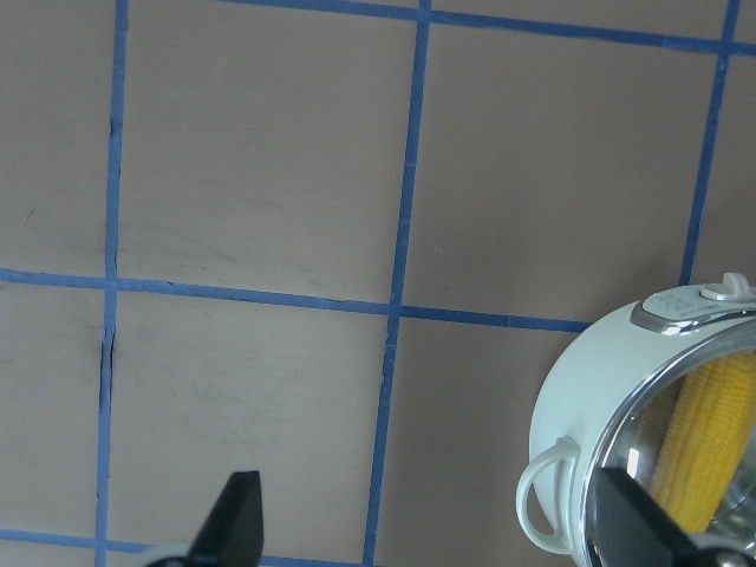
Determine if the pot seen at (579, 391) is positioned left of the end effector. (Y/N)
N

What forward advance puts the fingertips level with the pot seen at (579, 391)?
22 cm

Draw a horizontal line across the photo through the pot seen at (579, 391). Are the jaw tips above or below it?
below

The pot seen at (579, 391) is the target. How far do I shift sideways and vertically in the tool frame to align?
right: 13 cm, down: 4 cm

